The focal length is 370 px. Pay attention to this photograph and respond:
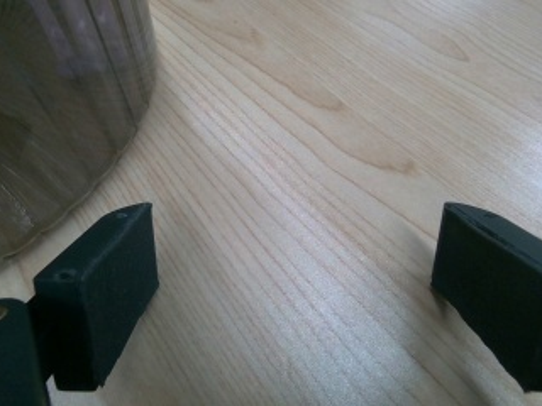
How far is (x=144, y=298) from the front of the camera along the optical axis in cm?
9.2

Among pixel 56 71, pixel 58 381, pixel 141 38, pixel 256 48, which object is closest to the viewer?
pixel 58 381

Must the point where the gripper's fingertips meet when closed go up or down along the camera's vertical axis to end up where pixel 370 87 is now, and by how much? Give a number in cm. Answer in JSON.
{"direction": "up", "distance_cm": 5.0}

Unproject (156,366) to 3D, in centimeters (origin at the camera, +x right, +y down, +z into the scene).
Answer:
(-2.9, 4.1, 9.2)

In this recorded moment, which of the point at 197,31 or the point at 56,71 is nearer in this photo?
the point at 56,71

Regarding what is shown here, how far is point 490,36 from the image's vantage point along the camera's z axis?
0.153m

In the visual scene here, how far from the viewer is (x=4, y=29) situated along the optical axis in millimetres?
74

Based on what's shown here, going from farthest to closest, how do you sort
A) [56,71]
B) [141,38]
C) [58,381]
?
[141,38], [56,71], [58,381]

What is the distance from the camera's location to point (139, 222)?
82mm

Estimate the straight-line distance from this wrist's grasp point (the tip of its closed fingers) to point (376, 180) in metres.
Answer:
0.031

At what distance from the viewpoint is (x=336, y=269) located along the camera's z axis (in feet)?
0.343

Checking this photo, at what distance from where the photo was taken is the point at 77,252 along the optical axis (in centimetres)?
6.7

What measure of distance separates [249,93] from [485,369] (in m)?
0.112

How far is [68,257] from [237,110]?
3.28 inches

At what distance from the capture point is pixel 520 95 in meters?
0.137

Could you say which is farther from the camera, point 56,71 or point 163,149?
point 163,149

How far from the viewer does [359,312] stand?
0.099 meters

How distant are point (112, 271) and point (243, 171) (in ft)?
0.194

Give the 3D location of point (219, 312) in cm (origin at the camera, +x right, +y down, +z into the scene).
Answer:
(-1.4, 2.9, 9.9)

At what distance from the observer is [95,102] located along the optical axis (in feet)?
0.336

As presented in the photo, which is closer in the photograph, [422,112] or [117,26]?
[117,26]

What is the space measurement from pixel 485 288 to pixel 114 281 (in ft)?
0.234

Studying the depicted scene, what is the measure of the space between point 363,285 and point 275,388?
3.6 centimetres

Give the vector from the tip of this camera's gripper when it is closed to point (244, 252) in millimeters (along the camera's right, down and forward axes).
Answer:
(-15, 8, -6)

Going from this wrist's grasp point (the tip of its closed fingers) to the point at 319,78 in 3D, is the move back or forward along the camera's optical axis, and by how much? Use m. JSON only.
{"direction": "forward", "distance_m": 0.028}

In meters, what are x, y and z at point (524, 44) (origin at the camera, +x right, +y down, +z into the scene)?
(0.103, -0.065, 0.151)

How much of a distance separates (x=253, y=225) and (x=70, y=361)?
0.060 metres
